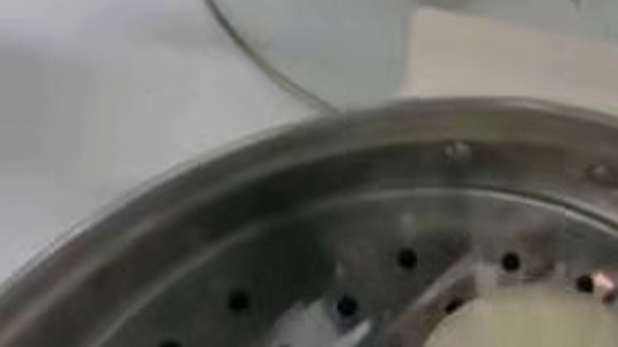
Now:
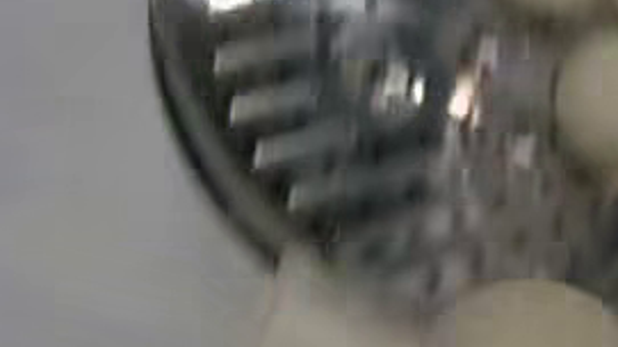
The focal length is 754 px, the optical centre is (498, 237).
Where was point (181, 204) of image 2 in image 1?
out of view
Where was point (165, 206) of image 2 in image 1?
out of view
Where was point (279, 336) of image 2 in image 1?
out of view
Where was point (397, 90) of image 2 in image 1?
out of view
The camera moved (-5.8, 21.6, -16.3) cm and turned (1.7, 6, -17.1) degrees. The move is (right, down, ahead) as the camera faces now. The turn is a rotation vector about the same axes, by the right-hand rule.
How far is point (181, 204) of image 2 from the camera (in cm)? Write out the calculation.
Same point in image 1: out of view, so can't triangulate
Depth ≈ 46.5 cm
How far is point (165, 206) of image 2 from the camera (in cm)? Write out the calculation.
Same point in image 1: out of view, so can't triangulate
Depth ≈ 46.1 cm
